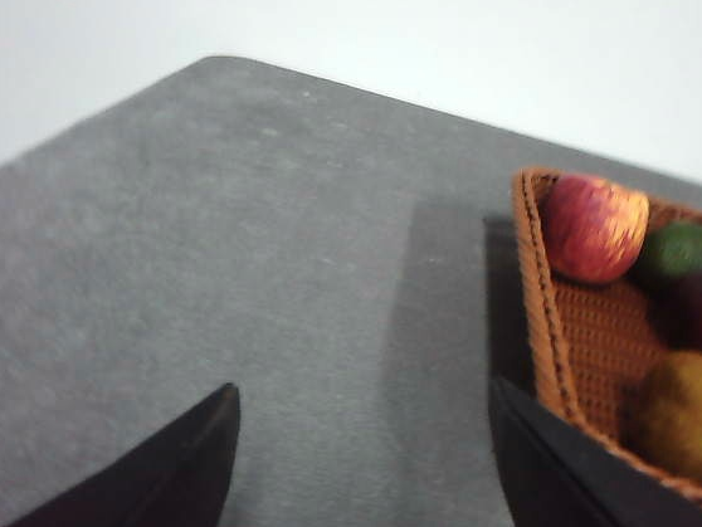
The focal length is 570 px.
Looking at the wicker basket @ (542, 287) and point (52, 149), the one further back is point (52, 149).
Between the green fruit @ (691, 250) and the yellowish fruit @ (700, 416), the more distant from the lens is the green fruit.
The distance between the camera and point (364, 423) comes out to 27.4 centimetres.
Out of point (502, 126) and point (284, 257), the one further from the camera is point (502, 126).
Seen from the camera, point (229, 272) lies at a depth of 34.9 centimetres.
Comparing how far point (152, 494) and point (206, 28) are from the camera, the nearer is point (152, 494).
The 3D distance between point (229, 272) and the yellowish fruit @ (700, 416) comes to 25.6 centimetres.
